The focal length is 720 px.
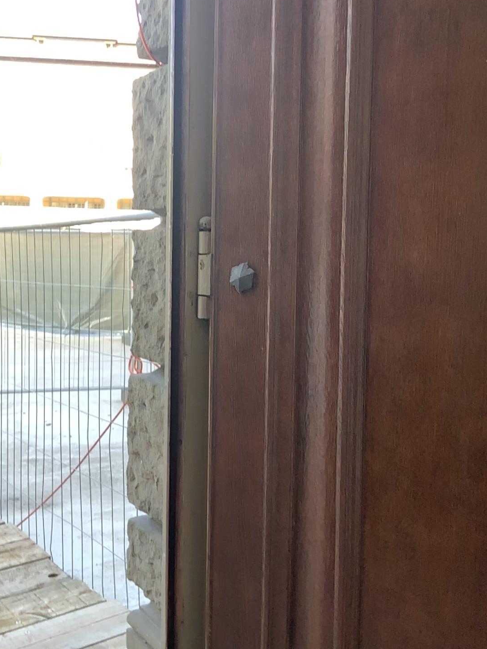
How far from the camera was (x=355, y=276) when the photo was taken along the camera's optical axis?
143 centimetres

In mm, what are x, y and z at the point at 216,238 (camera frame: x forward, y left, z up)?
(1581, 59, 188)

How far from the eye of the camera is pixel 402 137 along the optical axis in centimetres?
137

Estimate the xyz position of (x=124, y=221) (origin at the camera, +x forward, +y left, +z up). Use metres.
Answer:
(2.47, 0.41, 0.35)

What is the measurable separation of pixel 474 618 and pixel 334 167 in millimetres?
885

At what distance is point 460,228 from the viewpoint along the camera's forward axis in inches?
52.6

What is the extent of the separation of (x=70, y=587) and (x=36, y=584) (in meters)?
0.15

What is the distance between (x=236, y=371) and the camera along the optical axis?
158cm

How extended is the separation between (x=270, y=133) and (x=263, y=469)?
71cm

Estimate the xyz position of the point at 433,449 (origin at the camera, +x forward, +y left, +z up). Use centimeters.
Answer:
(140, -36, -23)

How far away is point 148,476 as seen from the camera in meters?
2.44

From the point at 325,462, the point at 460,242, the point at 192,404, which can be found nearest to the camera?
the point at 460,242

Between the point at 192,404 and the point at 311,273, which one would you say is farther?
the point at 192,404

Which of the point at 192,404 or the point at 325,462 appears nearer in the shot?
the point at 325,462

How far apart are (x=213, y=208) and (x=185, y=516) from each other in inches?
28.1

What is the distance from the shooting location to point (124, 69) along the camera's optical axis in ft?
7.89

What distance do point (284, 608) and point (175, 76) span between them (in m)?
1.20

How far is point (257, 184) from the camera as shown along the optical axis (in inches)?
59.5

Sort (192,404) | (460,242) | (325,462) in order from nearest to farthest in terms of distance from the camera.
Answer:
(460,242) → (325,462) → (192,404)

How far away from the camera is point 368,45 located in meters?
1.37

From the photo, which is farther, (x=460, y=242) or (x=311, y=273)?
(x=311, y=273)

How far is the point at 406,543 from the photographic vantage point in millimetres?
1436

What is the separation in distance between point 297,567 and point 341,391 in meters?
0.39
